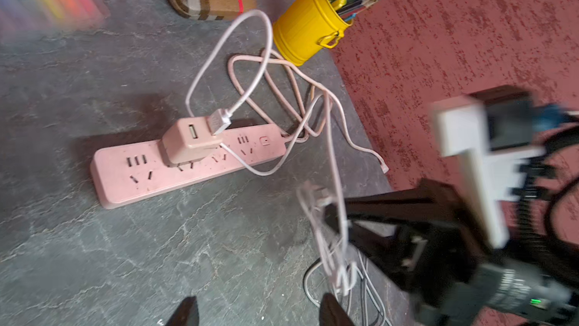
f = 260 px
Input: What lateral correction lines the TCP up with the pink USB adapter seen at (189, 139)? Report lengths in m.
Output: Left: 0.055 m.
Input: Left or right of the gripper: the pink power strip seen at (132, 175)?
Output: Left.
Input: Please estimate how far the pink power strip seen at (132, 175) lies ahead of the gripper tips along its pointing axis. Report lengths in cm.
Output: 12.5 cm.
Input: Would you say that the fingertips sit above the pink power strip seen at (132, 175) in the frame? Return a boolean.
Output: False.
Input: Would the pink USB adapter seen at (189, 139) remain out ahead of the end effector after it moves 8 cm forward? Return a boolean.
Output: True
